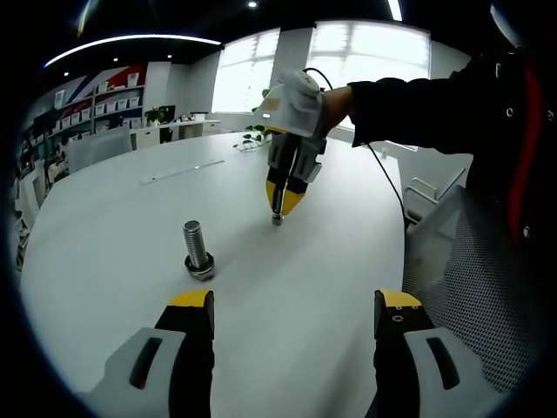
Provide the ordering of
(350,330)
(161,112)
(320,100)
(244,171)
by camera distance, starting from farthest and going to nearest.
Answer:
(161,112), (244,171), (320,100), (350,330)

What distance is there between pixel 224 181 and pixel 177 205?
151mm

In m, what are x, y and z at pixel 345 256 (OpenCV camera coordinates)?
(0.087, 0.065, 0.260)

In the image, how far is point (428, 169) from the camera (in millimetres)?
1722

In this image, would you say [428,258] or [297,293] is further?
[428,258]

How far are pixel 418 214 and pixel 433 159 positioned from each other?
117.2 centimetres

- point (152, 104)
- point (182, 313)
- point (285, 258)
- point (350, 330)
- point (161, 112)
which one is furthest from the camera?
point (152, 104)

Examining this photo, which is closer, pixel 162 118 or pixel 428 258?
pixel 428 258

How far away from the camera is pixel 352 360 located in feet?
0.411

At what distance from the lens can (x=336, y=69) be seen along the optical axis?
79.58 inches

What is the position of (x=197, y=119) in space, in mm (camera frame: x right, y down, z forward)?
(-1921, -1972, 3199)

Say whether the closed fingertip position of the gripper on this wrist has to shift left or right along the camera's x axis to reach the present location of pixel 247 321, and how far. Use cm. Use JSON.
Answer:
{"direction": "left", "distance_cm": 4.3}

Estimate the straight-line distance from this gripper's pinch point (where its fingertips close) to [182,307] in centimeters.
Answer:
7.2

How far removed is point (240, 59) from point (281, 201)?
425.5cm

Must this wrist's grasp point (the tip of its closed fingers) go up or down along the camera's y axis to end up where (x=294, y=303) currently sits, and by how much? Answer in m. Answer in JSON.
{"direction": "down", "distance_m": 0.040}

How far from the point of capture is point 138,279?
0.159 meters

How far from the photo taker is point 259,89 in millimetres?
2883

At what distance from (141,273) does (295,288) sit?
197 mm

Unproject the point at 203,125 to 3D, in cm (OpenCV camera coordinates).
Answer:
(-167.9, -172.7, 308.6)

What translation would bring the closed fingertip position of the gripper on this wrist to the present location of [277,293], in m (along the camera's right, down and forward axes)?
(-0.015, 0.032, 0.075)

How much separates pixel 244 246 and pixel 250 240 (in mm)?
16

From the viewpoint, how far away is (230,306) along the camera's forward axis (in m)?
0.167

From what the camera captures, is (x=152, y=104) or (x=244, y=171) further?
(x=152, y=104)

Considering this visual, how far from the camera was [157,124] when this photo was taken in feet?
8.195

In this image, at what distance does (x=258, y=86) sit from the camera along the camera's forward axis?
9.435 ft

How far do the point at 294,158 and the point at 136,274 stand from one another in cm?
28.4

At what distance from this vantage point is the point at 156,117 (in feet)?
7.910
